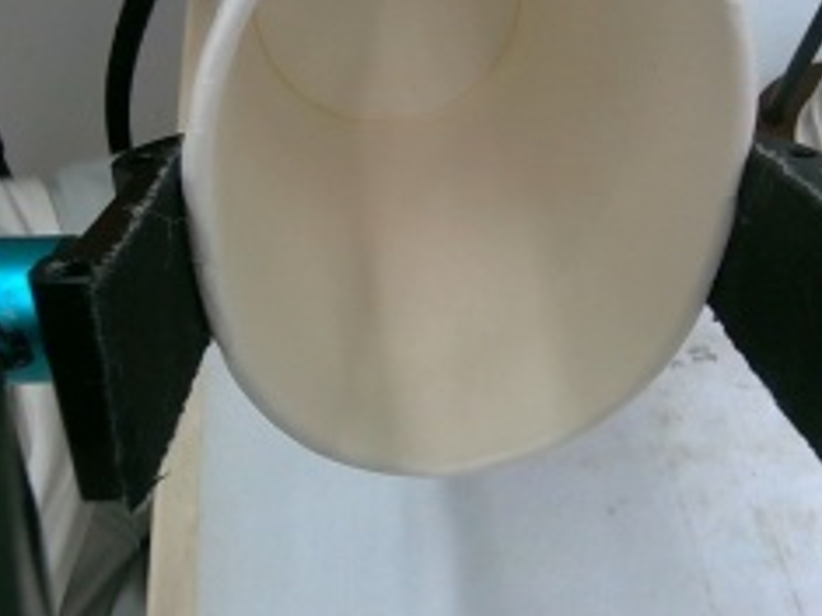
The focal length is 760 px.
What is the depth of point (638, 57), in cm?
11.3
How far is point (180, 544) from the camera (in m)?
0.22
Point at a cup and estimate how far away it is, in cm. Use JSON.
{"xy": [456, 134], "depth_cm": 16.4}
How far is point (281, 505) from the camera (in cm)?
22.3
